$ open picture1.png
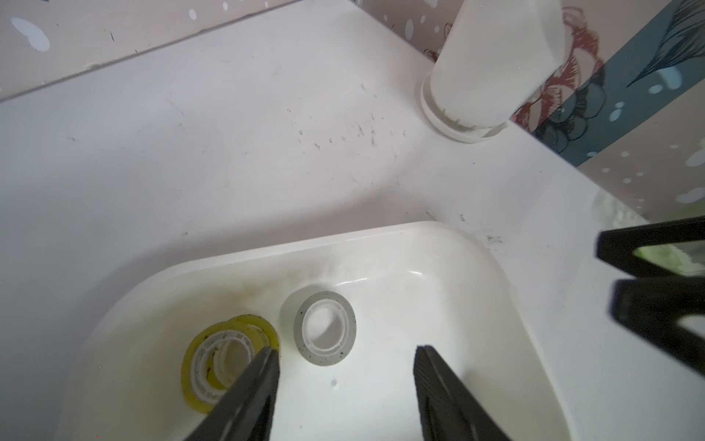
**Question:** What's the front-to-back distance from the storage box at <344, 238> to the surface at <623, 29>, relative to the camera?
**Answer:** 5.3 inches

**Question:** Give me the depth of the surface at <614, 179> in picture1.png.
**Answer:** 15.1 inches

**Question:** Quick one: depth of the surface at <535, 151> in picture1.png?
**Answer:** 13.4 inches

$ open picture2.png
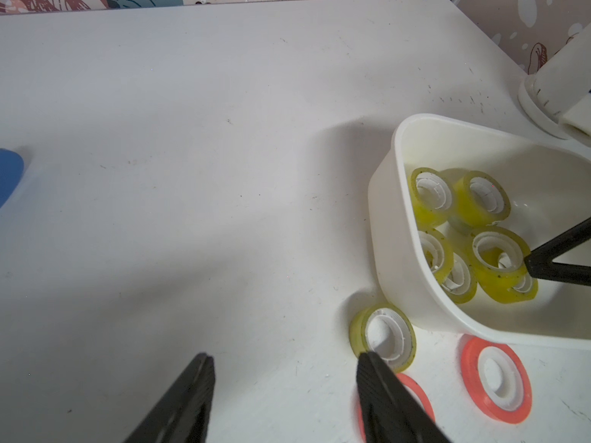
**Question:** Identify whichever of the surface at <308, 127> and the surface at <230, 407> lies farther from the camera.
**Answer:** the surface at <308, 127>

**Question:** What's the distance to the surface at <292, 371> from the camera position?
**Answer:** 6.8 inches

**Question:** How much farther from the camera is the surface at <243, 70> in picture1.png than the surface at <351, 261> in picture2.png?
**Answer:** 3.6 inches

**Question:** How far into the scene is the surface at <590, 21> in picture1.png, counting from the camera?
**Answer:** 12.2 inches

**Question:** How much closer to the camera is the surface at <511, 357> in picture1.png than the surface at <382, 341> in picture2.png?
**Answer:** 1.1 inches

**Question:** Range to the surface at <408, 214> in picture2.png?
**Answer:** 6.5 inches

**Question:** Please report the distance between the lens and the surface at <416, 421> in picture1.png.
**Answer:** 7.1 inches

